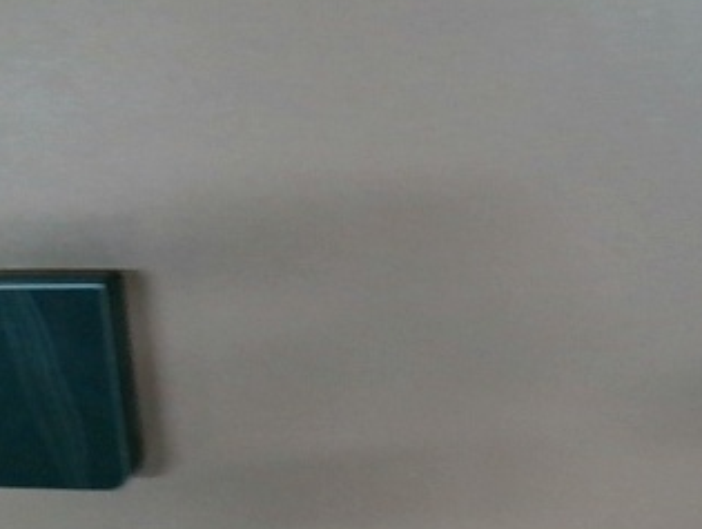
Q1. Which sits further from the lens, pixel x=16, y=510 or pixel x=665, y=353?
A1. Ranking pixel x=665, y=353 and pixel x=16, y=510 by depth, the farther comes out as pixel x=16, y=510.

Q2. What depth would a depth sensor at the camera report for pixel x=580, y=202?
A2. Pixel x=580, y=202 appears at a camera distance of 0.288 m.

Q3. From the viewpoint of this shot, is pixel x=141, y=121 under 0.4 m away? Reply YES or NO.
A3. YES.

Q4. how far apart pixel x=141, y=121 and pixel x=665, y=353
A4. Measured in 3D, the distance from pixel x=141, y=121 to pixel x=665, y=353 is 0.199 m.

Q5. how far away is pixel x=645, y=215 from the camera in this shot
A5. Measured from the camera, pixel x=645, y=215 is 0.285 m away.

Q6. Depth reading at pixel x=529, y=237?
A6. From the lens, pixel x=529, y=237 is about 0.294 m away.

Q7. Is it more than 0.2 m from the camera to pixel x=567, y=210? Reply YES or NO.
A7. YES.

